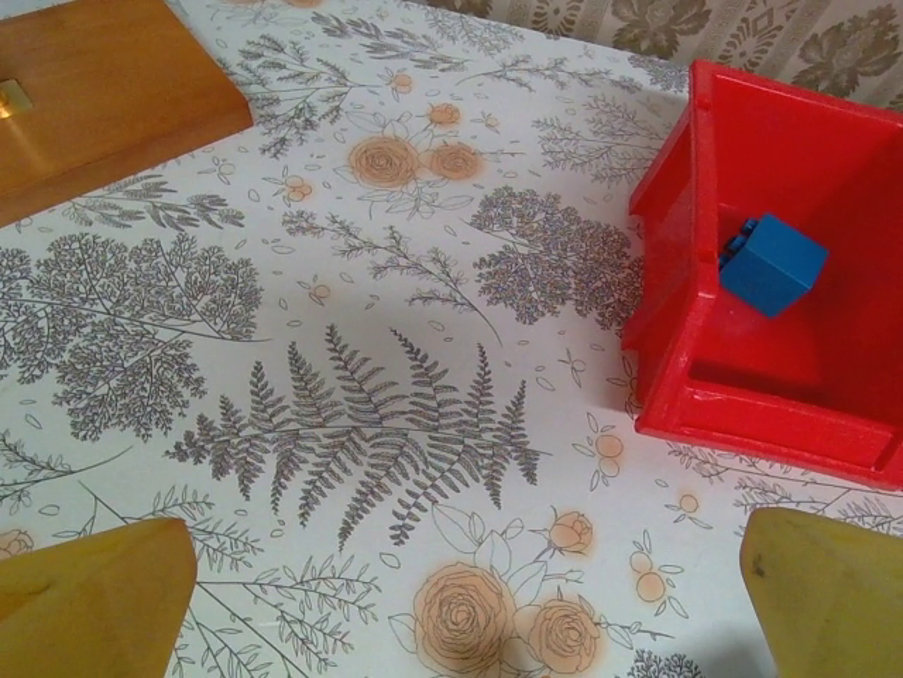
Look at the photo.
From the camera's view, is my hand to the right of the small blue plastic building brick at (769, 264)? (Y/N)
N
would moving the red tray at (797, 387) left put more distance between it and the gripper? (Y/N)
N
On the screen, to get to the small blue plastic building brick at (769, 264), which vertical direction does the red tray at (797, 387) need to take?
up
Is 9 cm of forward travel too little to carry the fingertips to the point where they line up with the small blue plastic building brick at (769, 264)? (Y/N)
Y
